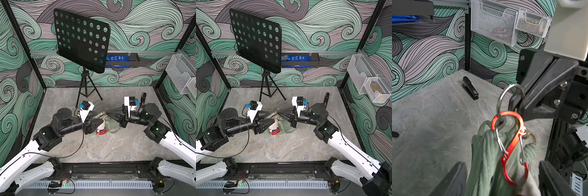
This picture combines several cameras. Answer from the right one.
The camera is separated from the red carabiner at (513, 141) by 101 millimeters.
Comparing pixel (444, 79) and pixel (511, 144), the smaller distance from the camera belongs to pixel (511, 144).
As the crow flies, pixel (413, 25) to the bag at (487, 157) is 679 millimeters.
The range from the camera to the bag at (487, 157) is 97 millimeters.
